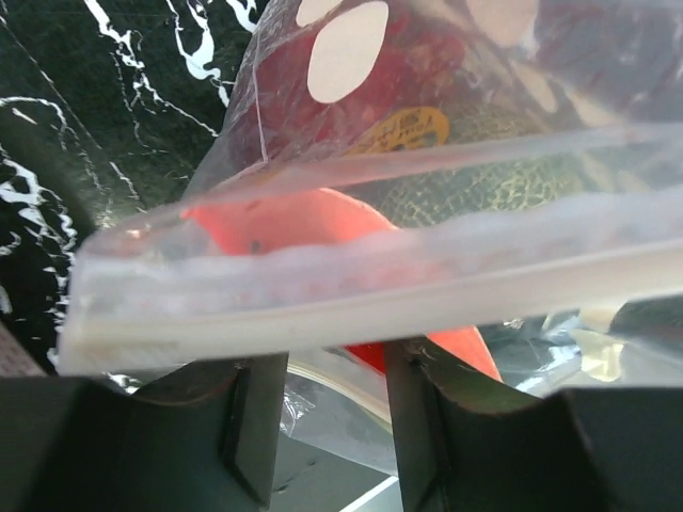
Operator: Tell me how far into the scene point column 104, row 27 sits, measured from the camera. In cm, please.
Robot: 22 cm
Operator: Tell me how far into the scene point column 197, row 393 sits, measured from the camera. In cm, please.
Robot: 7 cm
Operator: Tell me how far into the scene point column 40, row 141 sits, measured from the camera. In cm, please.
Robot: 23 cm
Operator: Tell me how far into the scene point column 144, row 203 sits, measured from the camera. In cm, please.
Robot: 25 cm
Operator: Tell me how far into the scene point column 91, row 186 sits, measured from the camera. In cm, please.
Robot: 24 cm
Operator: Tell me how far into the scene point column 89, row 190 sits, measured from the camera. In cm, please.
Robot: 24 cm
